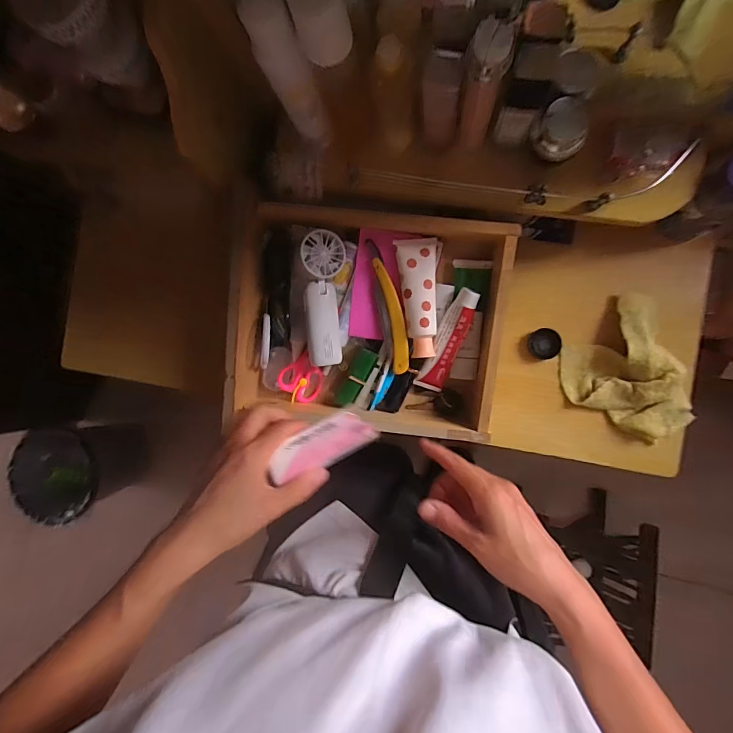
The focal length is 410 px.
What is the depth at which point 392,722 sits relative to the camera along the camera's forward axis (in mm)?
194

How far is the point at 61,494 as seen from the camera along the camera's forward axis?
46.90 inches

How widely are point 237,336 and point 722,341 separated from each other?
1.020 m

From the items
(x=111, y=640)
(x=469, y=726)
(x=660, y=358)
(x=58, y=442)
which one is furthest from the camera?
(x=58, y=442)

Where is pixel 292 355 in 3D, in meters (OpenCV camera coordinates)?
(-0.095, -0.014, 0.528)

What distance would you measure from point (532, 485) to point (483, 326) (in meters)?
0.721

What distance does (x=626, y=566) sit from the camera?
2.888 ft

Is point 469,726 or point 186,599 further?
point 186,599

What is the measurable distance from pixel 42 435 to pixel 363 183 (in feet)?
3.747

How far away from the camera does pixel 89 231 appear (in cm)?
61.1

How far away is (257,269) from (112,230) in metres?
0.319

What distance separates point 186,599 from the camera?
0.424m

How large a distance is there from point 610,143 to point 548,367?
10.08 inches

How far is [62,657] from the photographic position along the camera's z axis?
0.264 meters

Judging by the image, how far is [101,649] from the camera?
0.268 metres

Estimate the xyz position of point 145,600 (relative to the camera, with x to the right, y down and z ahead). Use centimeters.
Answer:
(-14.7, 15.6, 27.5)

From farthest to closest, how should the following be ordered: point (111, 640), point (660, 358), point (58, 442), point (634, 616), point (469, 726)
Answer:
point (58, 442) → point (634, 616) → point (660, 358) → point (111, 640) → point (469, 726)

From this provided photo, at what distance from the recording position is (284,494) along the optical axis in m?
0.323

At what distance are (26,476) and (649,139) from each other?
1458 millimetres

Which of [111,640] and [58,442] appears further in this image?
[58,442]

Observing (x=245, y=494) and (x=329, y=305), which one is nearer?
(x=245, y=494)

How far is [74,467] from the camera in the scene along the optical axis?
47.64 inches

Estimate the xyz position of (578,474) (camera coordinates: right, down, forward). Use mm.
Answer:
(553, 281, 1077)
